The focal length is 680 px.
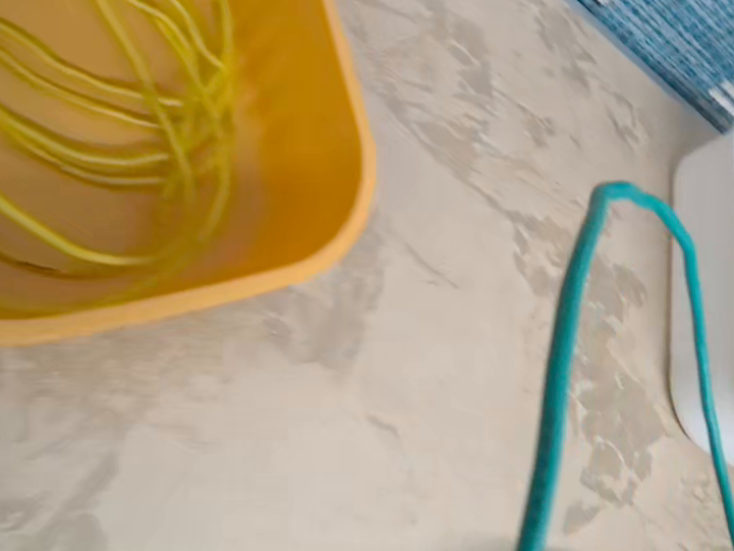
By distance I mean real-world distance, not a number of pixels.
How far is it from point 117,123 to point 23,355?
0.085 m

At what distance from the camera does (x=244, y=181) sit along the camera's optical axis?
304 millimetres

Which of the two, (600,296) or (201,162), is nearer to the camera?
(201,162)

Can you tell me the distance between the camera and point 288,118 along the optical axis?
292 mm

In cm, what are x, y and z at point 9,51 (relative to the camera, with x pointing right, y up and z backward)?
(-12.0, 7.4, -27.0)

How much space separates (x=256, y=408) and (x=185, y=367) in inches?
1.22

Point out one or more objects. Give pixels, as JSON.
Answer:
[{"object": "cable", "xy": [550, 399]}]

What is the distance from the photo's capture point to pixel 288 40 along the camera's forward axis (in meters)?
0.285

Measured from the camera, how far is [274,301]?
304 millimetres

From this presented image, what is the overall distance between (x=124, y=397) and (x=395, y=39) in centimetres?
21.9

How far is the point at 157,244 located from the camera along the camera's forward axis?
0.279 metres

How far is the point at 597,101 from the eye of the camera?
469mm

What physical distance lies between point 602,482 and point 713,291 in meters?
0.142

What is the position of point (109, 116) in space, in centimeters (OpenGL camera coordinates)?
(-9.2, 5.6, -28.1)

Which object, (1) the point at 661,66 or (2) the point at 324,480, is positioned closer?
(2) the point at 324,480

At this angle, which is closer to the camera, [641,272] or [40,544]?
[40,544]

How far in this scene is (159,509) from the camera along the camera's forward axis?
10.37 inches

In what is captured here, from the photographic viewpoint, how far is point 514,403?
1.184 ft
